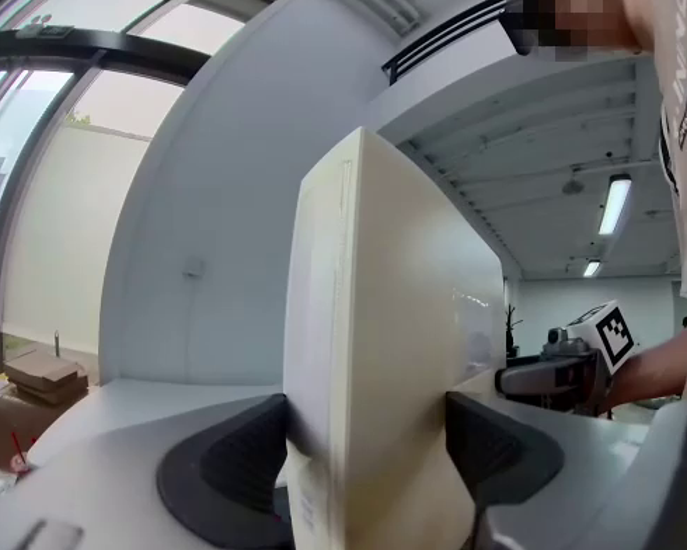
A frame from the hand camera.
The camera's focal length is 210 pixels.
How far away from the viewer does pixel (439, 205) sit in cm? 10.2 cm
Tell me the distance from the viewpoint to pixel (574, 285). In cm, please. 316.3 cm
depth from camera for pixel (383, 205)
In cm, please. 8.1 cm
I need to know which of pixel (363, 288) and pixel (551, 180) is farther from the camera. pixel (551, 180)
